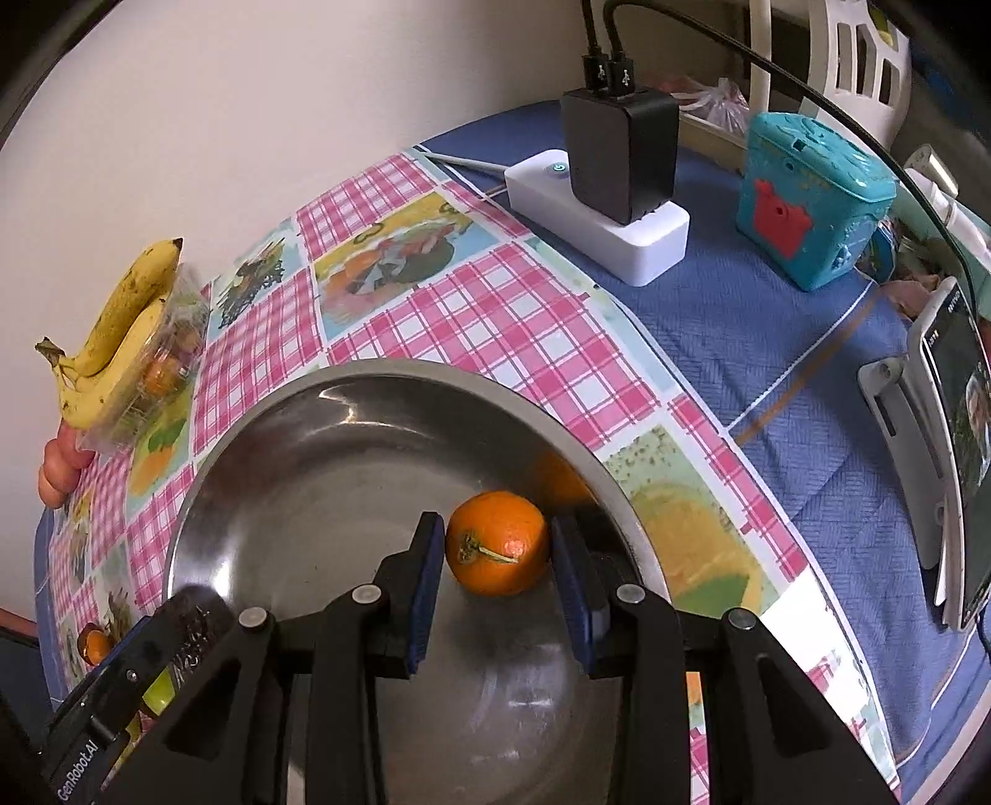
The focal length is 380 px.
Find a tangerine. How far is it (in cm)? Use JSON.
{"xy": [497, 543], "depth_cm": 10.5}
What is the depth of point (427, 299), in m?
0.189
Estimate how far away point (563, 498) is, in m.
0.120
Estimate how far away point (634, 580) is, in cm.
9.7
